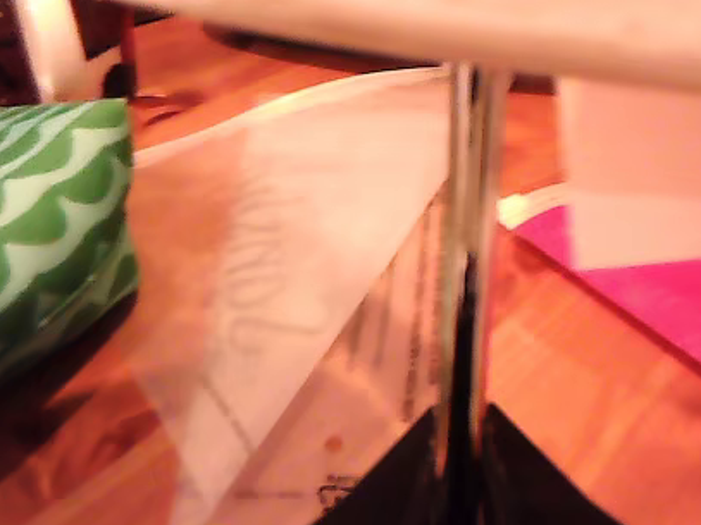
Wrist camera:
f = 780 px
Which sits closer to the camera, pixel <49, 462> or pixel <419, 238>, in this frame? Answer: pixel <49, 462>
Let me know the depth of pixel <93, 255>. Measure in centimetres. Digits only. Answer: 22.9
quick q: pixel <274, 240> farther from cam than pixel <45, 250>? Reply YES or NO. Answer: YES
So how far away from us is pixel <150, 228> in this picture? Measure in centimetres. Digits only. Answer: 29.1
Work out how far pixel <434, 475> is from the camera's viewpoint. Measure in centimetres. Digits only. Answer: 10.4
